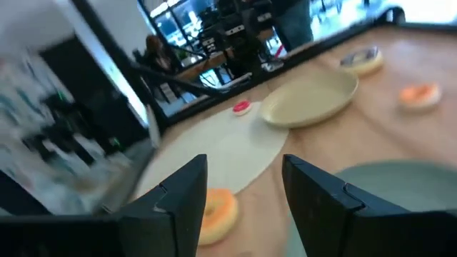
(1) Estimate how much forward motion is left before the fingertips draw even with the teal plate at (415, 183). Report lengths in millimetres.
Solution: That'd be 101 millimetres.
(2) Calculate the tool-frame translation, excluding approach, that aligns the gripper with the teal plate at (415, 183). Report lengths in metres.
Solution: The gripper should go 0.179 metres to the right and 0.079 metres down.
